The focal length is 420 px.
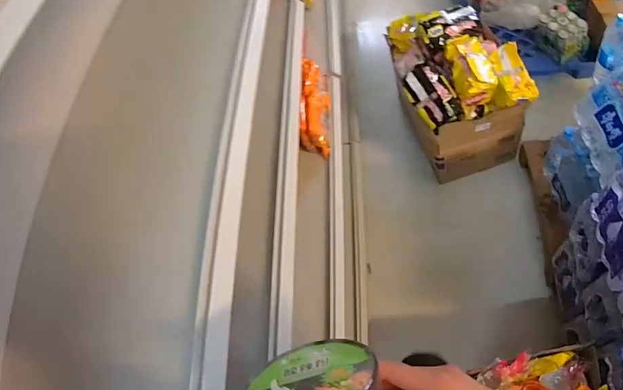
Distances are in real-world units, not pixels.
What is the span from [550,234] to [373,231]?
28.13 inches

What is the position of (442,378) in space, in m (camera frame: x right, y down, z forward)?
(0.107, 0.153, 0.311)

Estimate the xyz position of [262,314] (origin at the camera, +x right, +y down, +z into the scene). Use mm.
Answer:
(-85, 211, 713)

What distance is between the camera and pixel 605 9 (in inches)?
56.44

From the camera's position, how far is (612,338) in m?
0.829

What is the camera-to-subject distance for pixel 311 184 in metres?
1.242

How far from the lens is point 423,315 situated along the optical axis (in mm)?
1408

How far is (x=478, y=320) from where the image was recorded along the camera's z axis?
1370mm

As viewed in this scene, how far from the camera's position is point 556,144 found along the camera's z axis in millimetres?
1310

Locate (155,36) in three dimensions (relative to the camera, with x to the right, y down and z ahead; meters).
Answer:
(-0.329, -0.325, 0.790)

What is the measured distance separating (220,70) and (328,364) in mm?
508

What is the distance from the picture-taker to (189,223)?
0.547 meters

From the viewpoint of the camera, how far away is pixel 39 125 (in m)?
0.862

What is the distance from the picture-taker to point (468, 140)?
4.818 feet

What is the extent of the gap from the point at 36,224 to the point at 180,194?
330 millimetres
